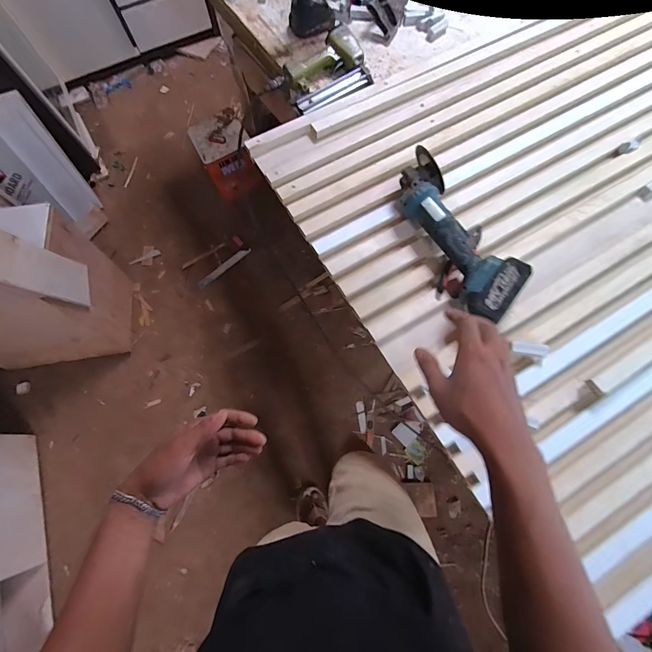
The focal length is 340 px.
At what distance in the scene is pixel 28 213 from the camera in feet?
3.632

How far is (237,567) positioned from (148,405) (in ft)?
4.106

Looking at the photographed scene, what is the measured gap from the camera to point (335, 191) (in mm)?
716

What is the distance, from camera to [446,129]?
77.0 cm

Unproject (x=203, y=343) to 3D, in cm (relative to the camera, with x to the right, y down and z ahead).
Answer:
(-59.5, 8.4, 164.8)

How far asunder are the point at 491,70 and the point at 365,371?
1094 millimetres

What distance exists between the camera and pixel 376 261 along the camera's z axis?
66.2 centimetres

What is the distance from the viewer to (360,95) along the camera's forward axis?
82.3 cm

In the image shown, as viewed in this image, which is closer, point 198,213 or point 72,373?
point 72,373

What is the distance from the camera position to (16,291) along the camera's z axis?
3.582 feet

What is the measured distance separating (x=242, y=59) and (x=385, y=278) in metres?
1.392

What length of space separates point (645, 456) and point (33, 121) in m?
2.399

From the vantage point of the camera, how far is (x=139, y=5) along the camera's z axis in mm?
2016

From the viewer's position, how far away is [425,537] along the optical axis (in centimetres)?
53.1

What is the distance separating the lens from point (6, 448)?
1336 millimetres

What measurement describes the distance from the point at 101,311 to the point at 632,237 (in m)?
1.678

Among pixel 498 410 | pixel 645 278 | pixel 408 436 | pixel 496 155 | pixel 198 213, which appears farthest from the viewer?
pixel 198 213

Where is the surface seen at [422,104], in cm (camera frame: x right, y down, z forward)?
(22.6, -51.9, 79.3)

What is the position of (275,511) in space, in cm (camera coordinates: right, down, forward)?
(-20.1, 74.3, 135.9)

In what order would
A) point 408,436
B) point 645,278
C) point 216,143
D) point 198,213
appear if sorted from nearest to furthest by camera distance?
point 645,278 → point 408,436 → point 216,143 → point 198,213

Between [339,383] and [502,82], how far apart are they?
1157 mm

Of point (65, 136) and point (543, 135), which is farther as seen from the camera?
point (65, 136)

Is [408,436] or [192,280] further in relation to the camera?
[192,280]
